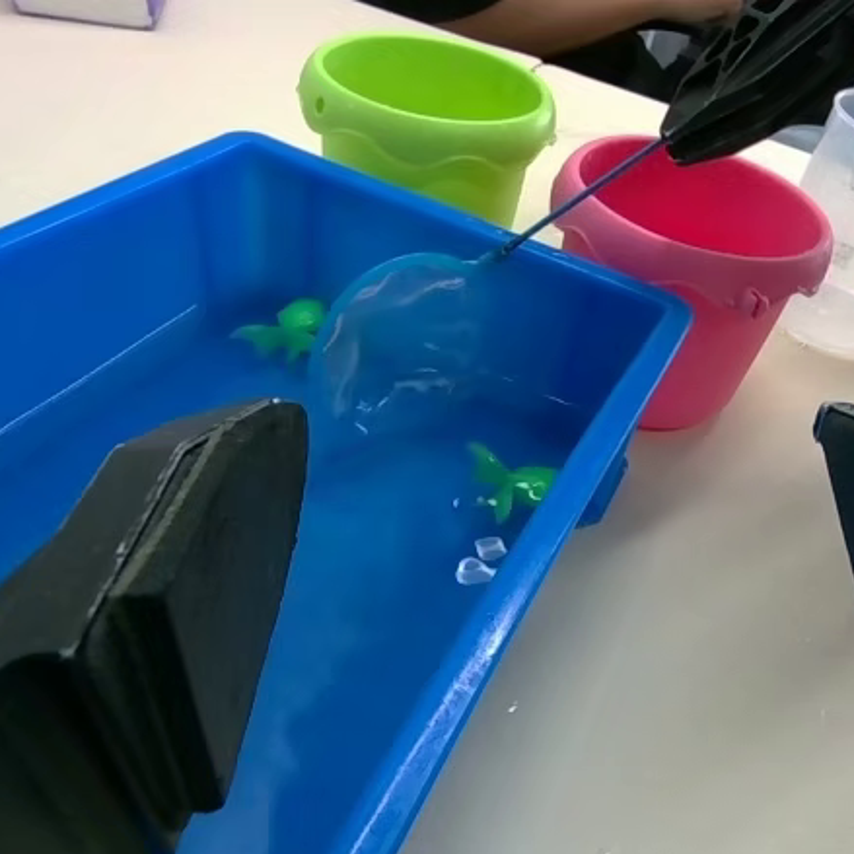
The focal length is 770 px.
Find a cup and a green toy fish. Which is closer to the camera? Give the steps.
Cup: pixel (475, 144), depth: about 30.8 cm
Green toy fish: pixel (524, 485), depth: about 26.1 cm
Comparison: 26.1 < 30.8
Closer to the camera: green toy fish
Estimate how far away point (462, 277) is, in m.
0.277
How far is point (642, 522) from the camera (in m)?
0.284
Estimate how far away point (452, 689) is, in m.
0.149
